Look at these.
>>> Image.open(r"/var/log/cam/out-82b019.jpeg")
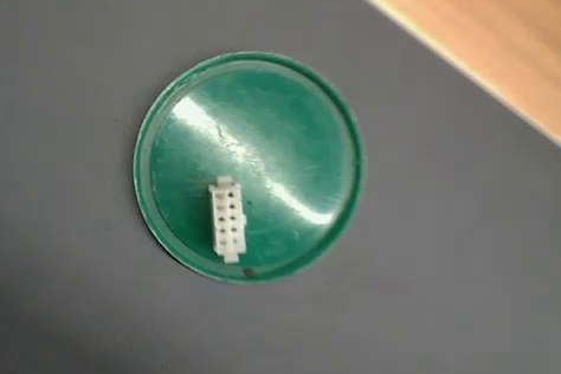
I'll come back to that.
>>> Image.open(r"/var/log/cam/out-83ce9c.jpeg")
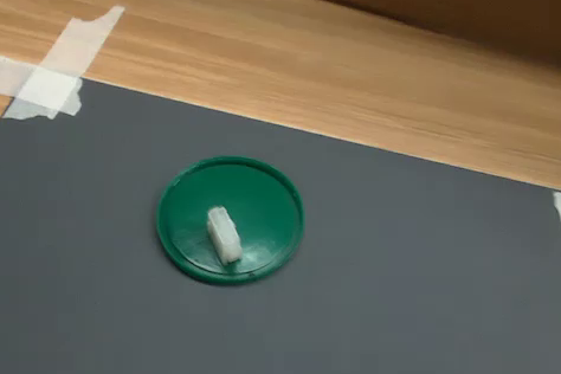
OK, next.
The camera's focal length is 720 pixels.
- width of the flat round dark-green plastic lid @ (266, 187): 9.0 centimetres.
